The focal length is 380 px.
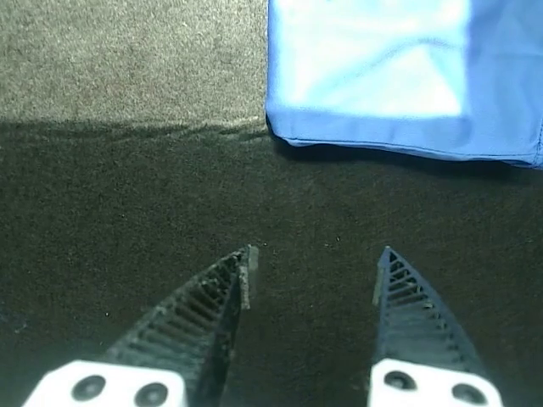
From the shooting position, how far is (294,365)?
11.10 inches

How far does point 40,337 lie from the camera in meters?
0.276

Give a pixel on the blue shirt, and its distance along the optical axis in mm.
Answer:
(383, 76), 219 mm

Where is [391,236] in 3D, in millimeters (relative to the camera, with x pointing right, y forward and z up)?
(86, 267, -26)

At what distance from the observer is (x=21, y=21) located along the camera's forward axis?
0.239 metres

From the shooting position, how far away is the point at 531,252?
0.270 metres

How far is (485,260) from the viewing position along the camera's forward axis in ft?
0.888

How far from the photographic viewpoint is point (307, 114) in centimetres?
22.3

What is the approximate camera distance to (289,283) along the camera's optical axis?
0.271m

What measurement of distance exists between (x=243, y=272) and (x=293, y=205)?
0.459 feet

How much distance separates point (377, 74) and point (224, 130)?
100 mm

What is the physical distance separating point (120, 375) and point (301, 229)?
0.197m

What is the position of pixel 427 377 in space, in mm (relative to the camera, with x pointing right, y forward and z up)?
(31, 76, -35)

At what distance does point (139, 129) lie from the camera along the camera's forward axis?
0.825 ft

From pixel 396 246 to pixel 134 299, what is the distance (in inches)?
7.36
